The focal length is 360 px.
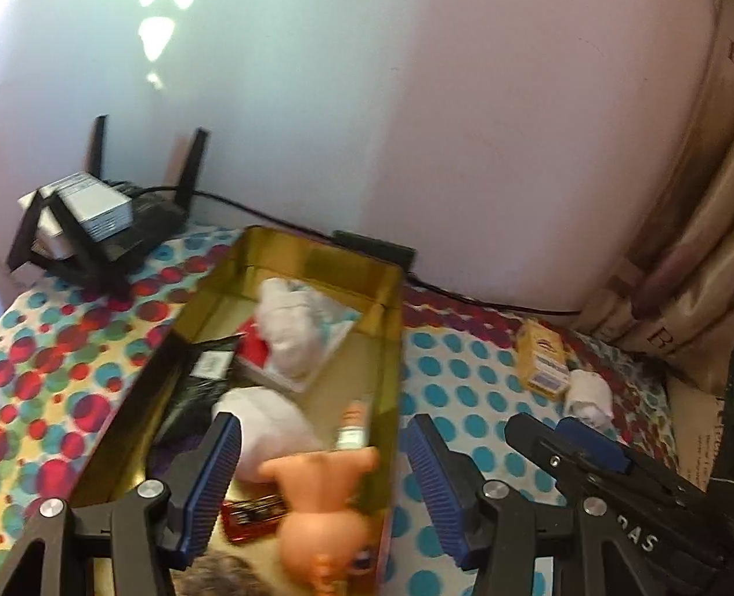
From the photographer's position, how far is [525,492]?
24.1 cm

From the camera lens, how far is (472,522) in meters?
0.07

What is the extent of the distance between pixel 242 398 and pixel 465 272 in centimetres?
32.9

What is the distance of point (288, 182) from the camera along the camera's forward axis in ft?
1.25

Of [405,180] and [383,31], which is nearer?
[383,31]

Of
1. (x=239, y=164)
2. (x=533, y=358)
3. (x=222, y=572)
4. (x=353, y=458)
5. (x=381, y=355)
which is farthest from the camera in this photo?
(x=239, y=164)

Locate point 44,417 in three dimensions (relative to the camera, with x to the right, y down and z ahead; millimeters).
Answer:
(-221, 80, 160)

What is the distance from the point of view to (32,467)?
0.13m

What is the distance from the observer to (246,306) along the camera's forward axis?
0.31 metres

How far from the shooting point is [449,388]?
30.9cm

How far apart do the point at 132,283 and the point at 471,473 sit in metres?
0.33

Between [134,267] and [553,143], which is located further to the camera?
[553,143]

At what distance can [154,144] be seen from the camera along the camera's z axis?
342 mm

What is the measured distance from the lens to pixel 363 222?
0.41 meters

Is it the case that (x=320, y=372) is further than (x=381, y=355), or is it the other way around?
(x=381, y=355)

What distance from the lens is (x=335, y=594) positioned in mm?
119

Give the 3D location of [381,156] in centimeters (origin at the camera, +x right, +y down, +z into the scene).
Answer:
(1.8, -15.2, 36.2)

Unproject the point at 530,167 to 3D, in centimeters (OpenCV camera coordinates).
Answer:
(18.8, -14.9, 35.7)

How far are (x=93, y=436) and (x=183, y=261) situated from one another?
206mm

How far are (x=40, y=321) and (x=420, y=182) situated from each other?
406mm

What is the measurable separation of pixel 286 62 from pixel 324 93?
0.171 feet

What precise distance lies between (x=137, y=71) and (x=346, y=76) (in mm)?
242

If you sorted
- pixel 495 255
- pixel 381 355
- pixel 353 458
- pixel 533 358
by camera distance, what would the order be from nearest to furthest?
pixel 353 458, pixel 381 355, pixel 533 358, pixel 495 255
